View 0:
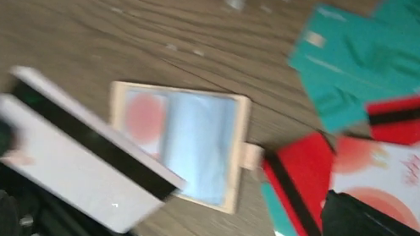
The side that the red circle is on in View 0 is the left.
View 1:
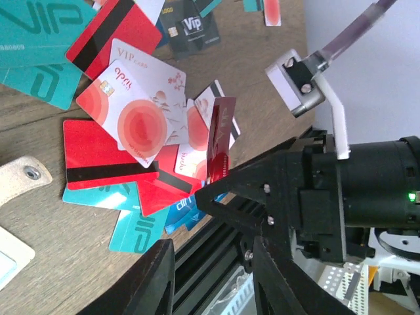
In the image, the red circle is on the left.
